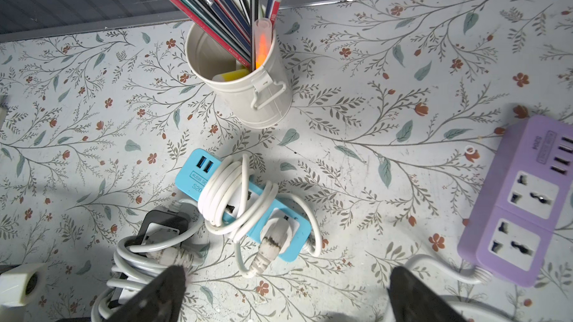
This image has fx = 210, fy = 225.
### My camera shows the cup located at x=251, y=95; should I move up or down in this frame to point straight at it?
Should be up.

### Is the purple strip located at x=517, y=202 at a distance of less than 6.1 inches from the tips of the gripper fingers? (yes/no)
No

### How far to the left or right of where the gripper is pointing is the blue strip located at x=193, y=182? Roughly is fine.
4 inches to the left, more or less.

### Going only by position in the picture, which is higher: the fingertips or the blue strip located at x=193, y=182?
In the picture, the blue strip located at x=193, y=182 appears higher than the fingertips.

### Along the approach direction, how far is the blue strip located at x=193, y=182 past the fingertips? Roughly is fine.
Around 5 inches to go.

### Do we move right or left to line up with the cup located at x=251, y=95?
Left, no doubt.

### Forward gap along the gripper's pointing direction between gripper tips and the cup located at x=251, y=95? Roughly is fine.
Roughly 6 inches.

